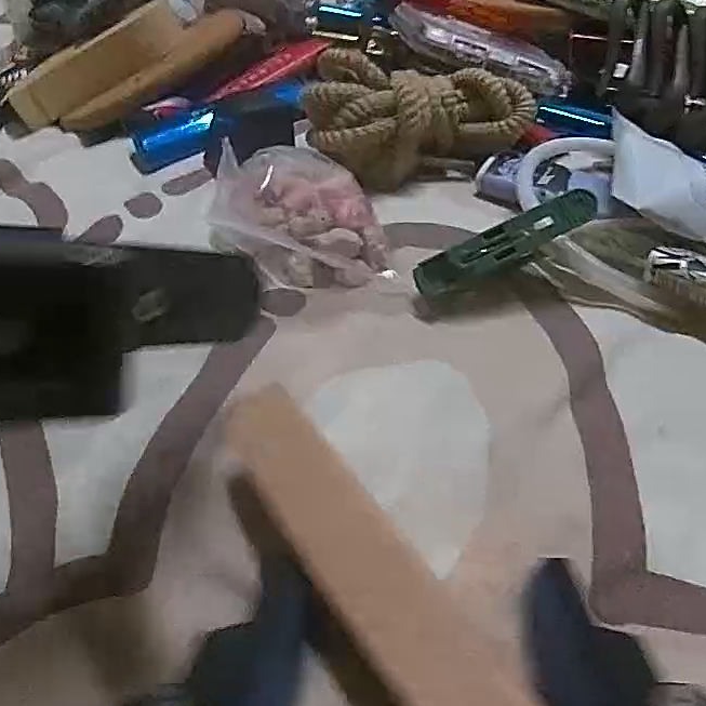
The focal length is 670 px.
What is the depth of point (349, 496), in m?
0.117
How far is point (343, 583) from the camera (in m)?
0.107
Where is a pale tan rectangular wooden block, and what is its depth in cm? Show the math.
Position in the image: (395, 604)
Endpoints: (350, 637), (435, 576)
Apparent size = √((435 − 350)² + (637 − 576)²) = 105 px
True size ≈ 1.7 cm
Depth = focal length × true size ÷ apparent size = 670 × 1.7 ÷ 105 = 10.8 cm
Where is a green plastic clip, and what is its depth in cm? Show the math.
Position in the image: (503, 253)
Endpoints: (416, 292), (598, 201)
Apparent size = √((598 − 416)² + (292 − 201)²) = 203 px
True size ≈ 5.5 cm
Depth = focal length × true size ÷ apparent size = 670 × 5.5 ÷ 203 = 18.2 cm
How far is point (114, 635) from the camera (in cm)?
11.1
